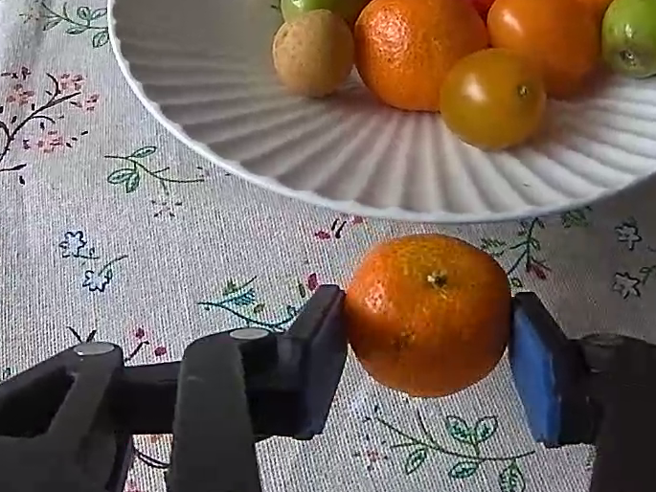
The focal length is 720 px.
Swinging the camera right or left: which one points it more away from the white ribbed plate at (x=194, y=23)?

Right

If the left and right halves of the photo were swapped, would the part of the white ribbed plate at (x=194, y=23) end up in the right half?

Yes

